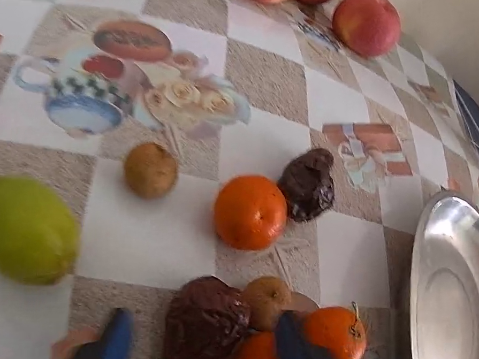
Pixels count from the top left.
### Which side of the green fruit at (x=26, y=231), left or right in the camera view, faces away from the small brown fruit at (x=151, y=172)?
left

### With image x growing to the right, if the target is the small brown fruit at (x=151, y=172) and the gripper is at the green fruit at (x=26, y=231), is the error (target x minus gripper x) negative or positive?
positive

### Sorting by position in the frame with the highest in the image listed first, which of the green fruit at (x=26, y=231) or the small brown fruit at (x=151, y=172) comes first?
the small brown fruit

